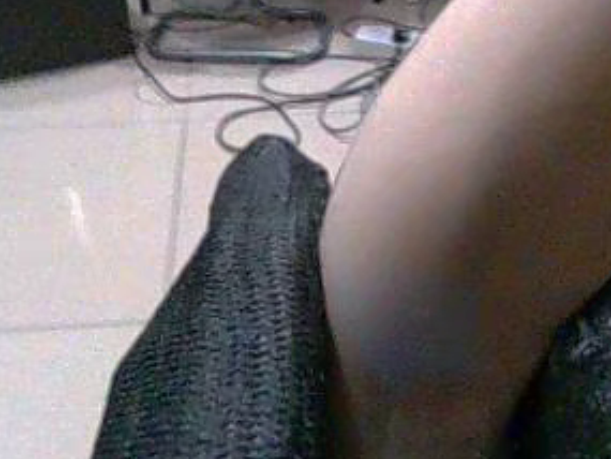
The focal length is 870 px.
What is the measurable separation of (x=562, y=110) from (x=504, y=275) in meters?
0.013

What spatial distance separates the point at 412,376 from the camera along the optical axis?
0.070 metres

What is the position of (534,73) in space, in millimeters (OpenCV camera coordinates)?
(16, -11, 59)

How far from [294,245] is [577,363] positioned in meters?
0.025

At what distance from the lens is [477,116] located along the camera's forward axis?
6.2 cm

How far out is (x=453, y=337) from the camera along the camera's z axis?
67 millimetres

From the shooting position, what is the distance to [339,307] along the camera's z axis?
71 millimetres

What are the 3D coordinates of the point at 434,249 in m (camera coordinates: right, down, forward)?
(0.009, 0.001, 0.064)

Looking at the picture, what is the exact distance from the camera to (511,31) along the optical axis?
0.200 feet

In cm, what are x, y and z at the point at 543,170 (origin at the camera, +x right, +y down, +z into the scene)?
(1.6, -0.4, 5.9)

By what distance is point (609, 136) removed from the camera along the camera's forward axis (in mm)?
57

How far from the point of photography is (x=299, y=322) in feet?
0.213

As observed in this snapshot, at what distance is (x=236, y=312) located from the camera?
0.211 ft

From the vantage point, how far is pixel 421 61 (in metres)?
0.071

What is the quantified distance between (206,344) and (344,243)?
0.015 metres
